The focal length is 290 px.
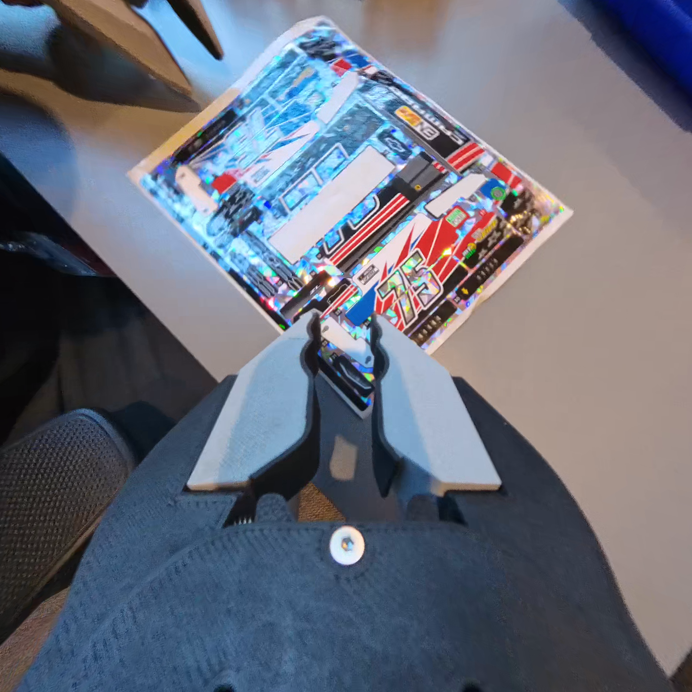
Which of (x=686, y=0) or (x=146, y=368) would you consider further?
(x=146, y=368)

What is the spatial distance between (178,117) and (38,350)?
21.2 centimetres

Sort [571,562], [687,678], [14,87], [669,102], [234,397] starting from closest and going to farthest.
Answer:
1. [571,562]
2. [234,397]
3. [687,678]
4. [669,102]
5. [14,87]

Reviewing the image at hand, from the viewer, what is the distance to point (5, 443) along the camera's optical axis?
22.3cm

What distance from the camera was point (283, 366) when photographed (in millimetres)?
98

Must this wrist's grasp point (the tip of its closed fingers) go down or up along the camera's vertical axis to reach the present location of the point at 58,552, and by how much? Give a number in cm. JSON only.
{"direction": "down", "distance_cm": 12.7}

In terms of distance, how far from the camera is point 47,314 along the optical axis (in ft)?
0.800

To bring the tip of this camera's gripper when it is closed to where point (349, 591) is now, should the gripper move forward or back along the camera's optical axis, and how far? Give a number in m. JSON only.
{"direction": "back", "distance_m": 0.108}

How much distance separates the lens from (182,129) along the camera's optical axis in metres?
0.180

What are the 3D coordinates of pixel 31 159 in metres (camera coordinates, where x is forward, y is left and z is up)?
(0.181, 0.196, 0.116)

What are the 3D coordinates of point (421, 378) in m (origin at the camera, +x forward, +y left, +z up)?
(0.094, -0.024, -0.011)

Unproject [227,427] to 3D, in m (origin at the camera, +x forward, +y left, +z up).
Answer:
(0.076, 0.031, -0.021)

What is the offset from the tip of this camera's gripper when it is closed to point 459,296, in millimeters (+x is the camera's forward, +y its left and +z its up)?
(3, -61, 12)

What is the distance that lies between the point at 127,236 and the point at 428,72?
207 mm

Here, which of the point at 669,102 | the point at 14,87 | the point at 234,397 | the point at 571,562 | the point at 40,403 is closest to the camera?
the point at 571,562

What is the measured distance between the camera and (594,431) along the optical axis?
141 millimetres

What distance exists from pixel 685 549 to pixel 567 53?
0.273 metres

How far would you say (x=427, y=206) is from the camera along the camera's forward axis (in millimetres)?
165

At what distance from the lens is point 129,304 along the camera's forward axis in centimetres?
26.7

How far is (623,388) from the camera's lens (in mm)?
144

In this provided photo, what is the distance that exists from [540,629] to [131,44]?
0.258 metres

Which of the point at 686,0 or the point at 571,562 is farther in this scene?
the point at 686,0

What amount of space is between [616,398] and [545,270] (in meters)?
0.072

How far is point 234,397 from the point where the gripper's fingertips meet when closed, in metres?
0.080

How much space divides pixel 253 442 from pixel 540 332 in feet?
0.491

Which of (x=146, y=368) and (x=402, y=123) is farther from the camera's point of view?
(x=146, y=368)

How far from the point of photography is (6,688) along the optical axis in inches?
6.40
